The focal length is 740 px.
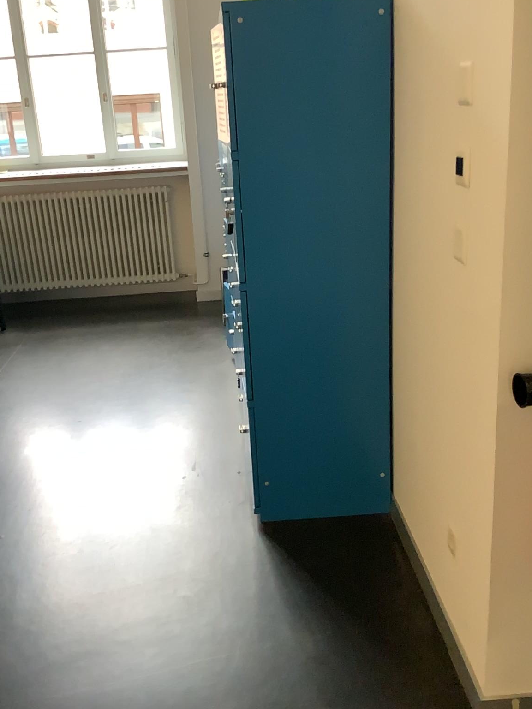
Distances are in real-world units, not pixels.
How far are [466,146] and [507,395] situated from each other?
0.55 m

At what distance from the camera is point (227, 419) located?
353 centimetres

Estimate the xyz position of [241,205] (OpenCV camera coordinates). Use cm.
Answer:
(-8, -48, 232)

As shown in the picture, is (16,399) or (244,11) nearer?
(244,11)

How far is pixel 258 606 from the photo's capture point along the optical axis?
7.46 feet

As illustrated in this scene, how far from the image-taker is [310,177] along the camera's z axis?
7.53ft

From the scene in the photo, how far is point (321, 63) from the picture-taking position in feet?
7.15

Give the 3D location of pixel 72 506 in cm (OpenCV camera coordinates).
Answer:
(-75, 58, 285)

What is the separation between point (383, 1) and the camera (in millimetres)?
2125

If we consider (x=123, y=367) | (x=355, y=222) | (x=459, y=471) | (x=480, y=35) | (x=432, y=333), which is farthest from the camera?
(x=123, y=367)

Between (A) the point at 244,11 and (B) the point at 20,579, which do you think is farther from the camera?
(B) the point at 20,579

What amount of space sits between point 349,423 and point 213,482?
0.69 metres

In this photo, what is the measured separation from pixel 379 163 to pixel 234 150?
0.46 m

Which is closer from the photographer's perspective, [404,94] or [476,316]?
[476,316]

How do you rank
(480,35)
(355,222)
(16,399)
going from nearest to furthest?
(480,35) → (355,222) → (16,399)

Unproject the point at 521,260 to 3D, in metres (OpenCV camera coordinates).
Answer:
(0.51, -0.19, 1.46)

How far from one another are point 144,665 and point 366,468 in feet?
3.36

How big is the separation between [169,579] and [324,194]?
1.33 metres

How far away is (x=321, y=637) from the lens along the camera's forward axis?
7.00 feet

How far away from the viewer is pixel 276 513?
106 inches

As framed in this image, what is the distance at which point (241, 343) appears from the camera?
8.11 ft

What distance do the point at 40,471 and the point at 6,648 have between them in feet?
3.47

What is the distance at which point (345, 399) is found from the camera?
2.57 meters
